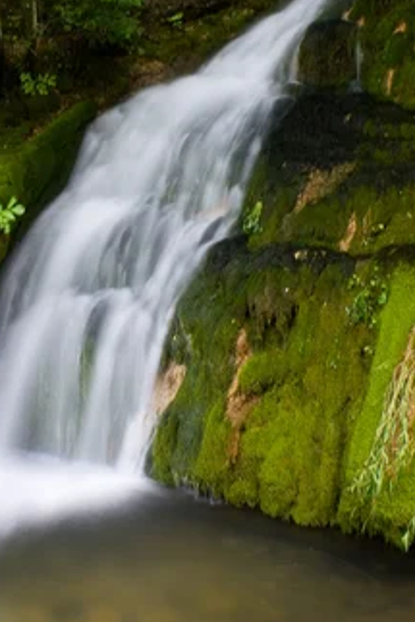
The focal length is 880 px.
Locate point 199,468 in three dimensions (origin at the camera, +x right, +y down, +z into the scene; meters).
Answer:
(-0.05, 0.82, 4.81)

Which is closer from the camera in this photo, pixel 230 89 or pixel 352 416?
pixel 352 416

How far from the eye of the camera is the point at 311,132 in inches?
225

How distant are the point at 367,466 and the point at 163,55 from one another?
16.5 feet

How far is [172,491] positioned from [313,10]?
4.54m

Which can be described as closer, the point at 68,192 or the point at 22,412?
the point at 22,412

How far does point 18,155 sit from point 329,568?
3.69 m

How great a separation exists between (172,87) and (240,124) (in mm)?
1471

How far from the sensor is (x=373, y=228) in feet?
16.2

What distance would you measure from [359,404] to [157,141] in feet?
9.74

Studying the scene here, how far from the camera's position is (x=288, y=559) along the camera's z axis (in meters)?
4.27

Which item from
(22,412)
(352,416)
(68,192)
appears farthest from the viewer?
(68,192)

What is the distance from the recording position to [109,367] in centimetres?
534

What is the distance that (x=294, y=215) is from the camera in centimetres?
528

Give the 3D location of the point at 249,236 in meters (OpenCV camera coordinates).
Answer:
(0.26, -0.45, 5.41)

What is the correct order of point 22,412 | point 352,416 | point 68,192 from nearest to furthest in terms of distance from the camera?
point 352,416, point 22,412, point 68,192

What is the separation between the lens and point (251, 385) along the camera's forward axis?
477 cm

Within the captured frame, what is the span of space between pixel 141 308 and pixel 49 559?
164 cm

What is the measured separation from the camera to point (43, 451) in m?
5.40

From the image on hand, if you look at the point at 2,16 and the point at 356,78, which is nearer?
the point at 356,78

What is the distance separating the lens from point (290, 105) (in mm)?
6103

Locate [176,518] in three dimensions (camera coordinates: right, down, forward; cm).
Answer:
(-16, 104, 464)

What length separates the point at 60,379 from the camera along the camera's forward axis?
215 inches
